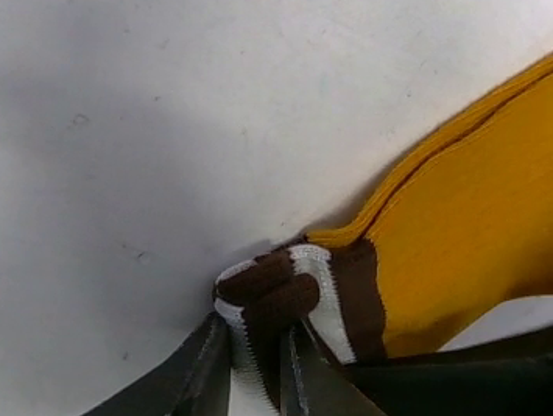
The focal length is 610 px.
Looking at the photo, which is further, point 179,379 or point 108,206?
point 108,206

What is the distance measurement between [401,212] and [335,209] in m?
0.020

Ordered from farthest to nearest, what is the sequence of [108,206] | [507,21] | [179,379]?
1. [507,21]
2. [108,206]
3. [179,379]

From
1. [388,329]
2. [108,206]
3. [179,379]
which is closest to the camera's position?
[179,379]

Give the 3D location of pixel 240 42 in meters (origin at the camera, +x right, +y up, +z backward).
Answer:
(-0.007, 0.031, -0.117)

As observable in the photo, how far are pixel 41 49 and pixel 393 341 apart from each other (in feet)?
0.409

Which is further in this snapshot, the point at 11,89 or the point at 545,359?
the point at 545,359

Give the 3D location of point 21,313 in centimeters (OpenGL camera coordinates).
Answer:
(-5.2, -2.2, -12.2)

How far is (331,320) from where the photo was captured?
6.30 inches

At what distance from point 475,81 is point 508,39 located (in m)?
0.012

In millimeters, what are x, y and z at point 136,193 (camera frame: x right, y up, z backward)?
(-28, 3, -122)

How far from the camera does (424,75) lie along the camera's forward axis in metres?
0.144

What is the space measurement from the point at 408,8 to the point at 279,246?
60 mm

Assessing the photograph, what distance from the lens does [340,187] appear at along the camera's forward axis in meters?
0.148

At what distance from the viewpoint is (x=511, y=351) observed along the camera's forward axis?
16.9 cm

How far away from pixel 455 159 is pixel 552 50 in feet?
0.124

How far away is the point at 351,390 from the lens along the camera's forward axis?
9.4 centimetres

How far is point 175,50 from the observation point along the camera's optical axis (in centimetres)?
11.2

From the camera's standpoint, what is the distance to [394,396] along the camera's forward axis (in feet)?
0.562

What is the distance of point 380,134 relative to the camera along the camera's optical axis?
146 millimetres

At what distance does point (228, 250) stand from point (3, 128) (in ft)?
0.183

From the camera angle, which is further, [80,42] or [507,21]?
[507,21]

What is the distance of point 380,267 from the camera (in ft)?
0.532
